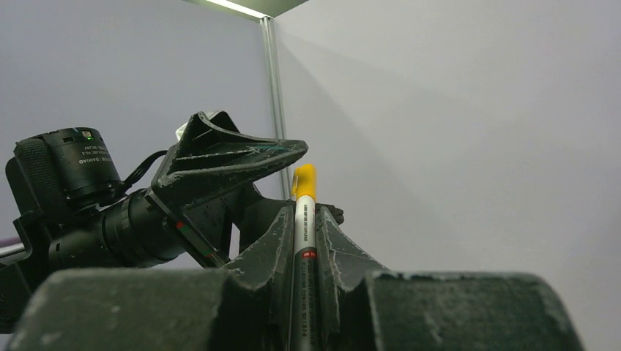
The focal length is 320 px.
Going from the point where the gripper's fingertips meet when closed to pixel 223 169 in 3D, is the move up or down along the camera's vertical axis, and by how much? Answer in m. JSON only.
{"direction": "up", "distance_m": 0.021}

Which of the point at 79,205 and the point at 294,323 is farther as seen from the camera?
the point at 79,205

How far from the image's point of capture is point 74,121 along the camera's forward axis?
66.0cm

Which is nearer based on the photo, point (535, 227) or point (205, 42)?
point (535, 227)

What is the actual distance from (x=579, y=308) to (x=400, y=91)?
590mm

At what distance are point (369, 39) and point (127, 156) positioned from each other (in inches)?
26.67

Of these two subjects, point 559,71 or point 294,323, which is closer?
point 294,323

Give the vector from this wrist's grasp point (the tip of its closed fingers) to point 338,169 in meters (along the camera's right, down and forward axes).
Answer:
(0.091, -0.039, 0.807)

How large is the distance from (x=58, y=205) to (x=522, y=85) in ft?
2.502

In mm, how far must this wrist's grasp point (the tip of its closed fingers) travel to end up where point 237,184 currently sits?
50

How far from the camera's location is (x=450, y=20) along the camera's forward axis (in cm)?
71.0

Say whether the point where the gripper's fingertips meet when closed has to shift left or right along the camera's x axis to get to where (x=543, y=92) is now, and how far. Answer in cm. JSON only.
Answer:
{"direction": "right", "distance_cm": 46.0}

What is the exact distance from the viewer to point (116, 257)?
0.222m

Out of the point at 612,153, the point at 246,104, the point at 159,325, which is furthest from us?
the point at 246,104

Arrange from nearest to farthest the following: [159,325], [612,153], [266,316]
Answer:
[159,325], [266,316], [612,153]

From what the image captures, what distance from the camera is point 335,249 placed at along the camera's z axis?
9.2cm

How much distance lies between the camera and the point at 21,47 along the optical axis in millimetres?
613

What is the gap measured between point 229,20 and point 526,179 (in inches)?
36.76

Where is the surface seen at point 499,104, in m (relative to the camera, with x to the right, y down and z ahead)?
(0.402, -0.153, 0.665)

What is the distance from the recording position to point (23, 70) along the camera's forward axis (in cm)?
61.1

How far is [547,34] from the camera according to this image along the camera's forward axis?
0.599m

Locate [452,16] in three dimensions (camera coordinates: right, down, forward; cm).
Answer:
(32.3, -36.0, 70.6)

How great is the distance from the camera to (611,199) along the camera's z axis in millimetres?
565

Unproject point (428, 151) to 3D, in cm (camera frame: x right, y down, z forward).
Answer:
(29.3, -6.1, 77.5)

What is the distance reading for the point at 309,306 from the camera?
3.92 inches

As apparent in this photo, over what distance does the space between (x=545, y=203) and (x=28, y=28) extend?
1087 mm

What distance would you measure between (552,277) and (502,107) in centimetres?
36.0
